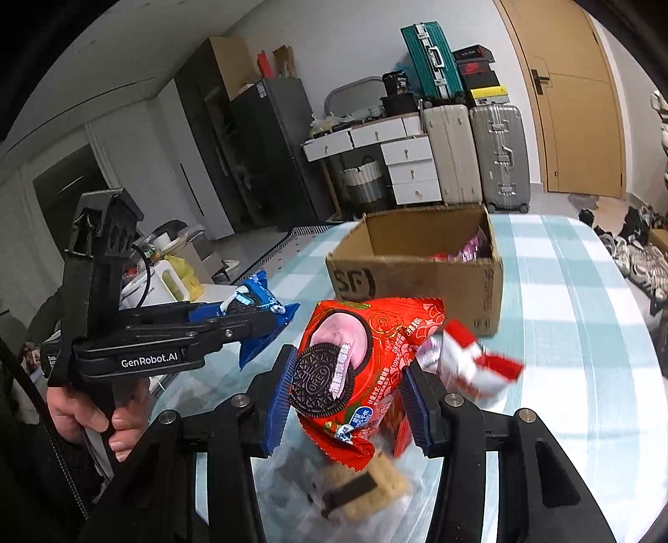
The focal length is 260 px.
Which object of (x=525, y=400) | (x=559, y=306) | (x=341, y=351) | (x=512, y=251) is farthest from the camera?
(x=512, y=251)

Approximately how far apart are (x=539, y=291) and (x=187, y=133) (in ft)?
12.172

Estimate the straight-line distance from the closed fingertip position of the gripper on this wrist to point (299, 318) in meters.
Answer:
0.311

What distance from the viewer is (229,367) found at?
364 mm

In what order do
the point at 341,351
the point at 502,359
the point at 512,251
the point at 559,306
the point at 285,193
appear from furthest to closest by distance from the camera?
1. the point at 285,193
2. the point at 512,251
3. the point at 559,306
4. the point at 502,359
5. the point at 341,351

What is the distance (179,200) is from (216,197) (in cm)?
74.0

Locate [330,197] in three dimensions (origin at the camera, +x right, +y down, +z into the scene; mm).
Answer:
(-157, -900, 2424)

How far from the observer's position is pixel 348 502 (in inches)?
6.29

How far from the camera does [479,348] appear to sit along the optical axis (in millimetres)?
179

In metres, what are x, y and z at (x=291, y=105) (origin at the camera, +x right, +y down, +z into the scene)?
(-0.508, -1.692, 1.897)

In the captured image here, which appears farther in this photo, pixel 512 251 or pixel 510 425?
pixel 512 251

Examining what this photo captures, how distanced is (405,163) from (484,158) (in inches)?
24.01

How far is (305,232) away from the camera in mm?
2406

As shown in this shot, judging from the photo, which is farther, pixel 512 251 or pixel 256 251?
pixel 256 251

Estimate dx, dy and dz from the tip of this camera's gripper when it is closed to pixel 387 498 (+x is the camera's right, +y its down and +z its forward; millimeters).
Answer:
(33, 137, 27)

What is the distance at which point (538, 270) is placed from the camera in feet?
1.089

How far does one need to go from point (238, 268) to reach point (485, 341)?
7.584 feet

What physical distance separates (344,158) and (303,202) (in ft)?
1.880

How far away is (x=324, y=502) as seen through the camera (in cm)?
16.7

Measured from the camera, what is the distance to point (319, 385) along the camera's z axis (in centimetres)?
9.8

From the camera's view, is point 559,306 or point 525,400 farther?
point 559,306

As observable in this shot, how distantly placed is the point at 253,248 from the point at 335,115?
5.211 ft

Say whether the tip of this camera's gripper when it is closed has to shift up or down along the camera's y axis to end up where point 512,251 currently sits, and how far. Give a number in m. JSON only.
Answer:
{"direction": "up", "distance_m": 0.105}

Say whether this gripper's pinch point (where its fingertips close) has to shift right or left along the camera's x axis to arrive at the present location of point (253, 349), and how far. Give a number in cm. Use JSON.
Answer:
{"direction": "left", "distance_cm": 6.9}

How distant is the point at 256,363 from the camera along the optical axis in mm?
359

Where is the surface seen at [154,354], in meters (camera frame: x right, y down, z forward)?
(-0.100, 0.034, 0.103)

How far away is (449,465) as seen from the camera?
0.156 feet
